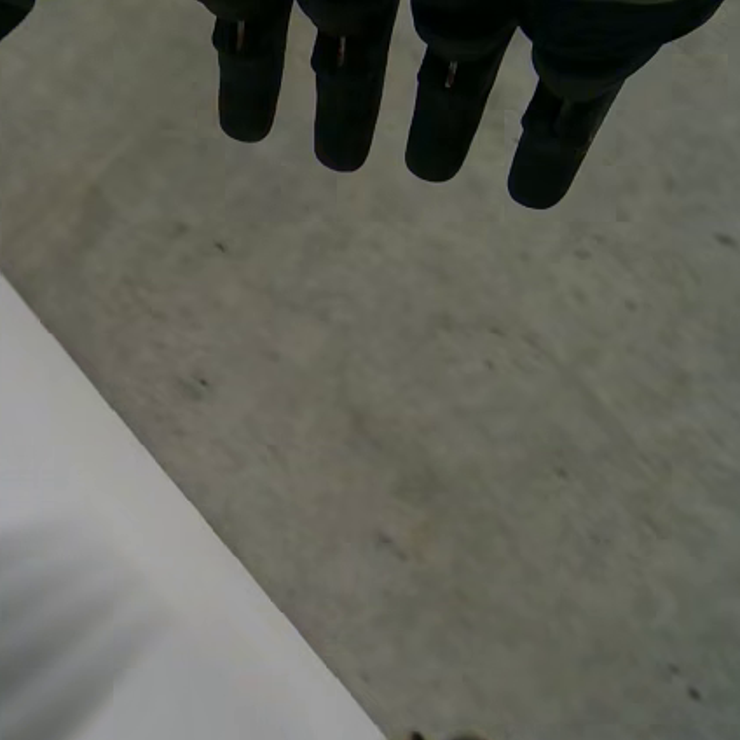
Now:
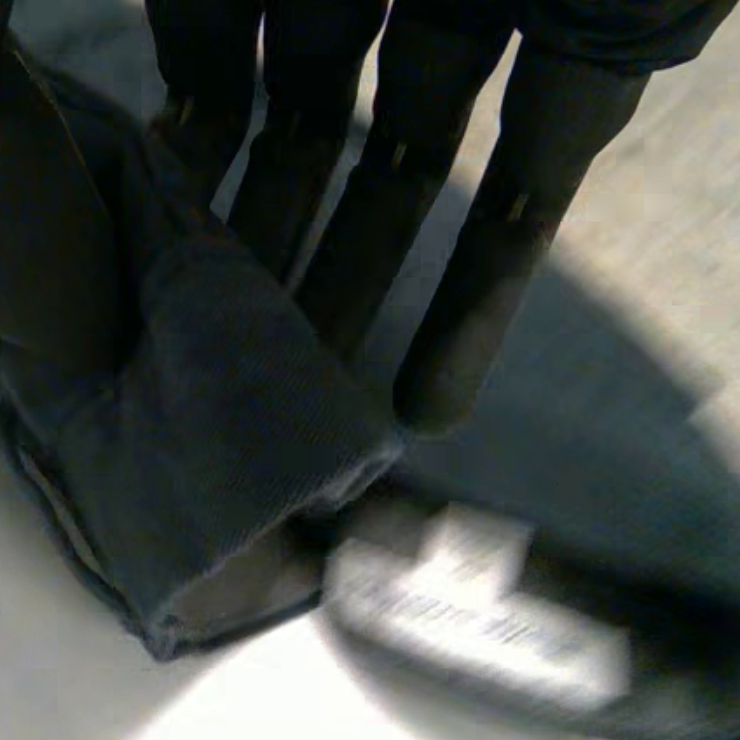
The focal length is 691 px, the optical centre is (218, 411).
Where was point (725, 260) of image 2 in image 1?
[283, 351]
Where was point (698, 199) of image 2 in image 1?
[267, 296]
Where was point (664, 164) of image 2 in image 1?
[243, 262]
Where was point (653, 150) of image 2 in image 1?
[236, 249]
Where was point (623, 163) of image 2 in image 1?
[214, 255]
